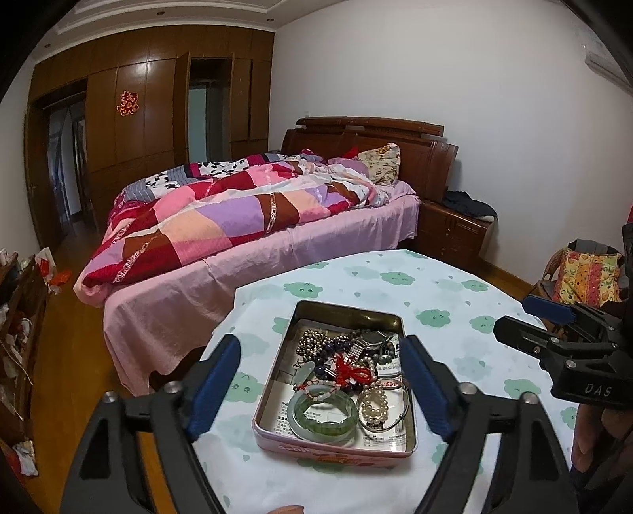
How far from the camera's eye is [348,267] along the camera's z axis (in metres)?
0.489

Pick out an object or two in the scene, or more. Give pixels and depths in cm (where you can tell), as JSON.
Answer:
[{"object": "pearl bracelet", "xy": [374, 403]}, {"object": "open pink tin", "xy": [336, 449], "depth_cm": 16.0}, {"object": "green bangle", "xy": [323, 415]}, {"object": "red knot", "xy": [350, 370], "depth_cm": 26.0}, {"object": "watch", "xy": [366, 342], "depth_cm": 30.6}, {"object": "round table", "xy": [455, 293], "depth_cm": 42.8}]

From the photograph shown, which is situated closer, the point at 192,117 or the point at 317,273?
the point at 317,273

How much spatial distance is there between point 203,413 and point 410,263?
509 millimetres

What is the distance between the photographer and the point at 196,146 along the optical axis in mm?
3103

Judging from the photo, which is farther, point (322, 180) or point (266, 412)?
point (322, 180)

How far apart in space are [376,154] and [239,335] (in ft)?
6.002

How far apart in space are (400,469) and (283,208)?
3.251ft

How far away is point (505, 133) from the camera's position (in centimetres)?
117.8

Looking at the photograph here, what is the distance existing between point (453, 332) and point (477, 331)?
5.1 centimetres

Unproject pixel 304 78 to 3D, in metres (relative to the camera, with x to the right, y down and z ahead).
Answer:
(-0.187, -2.407, 2.308)

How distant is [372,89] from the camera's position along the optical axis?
181.5 centimetres

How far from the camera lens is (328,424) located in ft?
0.623

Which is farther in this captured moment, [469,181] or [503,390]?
[469,181]

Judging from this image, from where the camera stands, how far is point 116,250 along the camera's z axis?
62.8 centimetres

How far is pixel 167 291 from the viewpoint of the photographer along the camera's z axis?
66.1 cm

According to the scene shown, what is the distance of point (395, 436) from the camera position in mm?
206

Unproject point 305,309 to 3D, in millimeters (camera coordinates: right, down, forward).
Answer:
(-20, 53, 342)
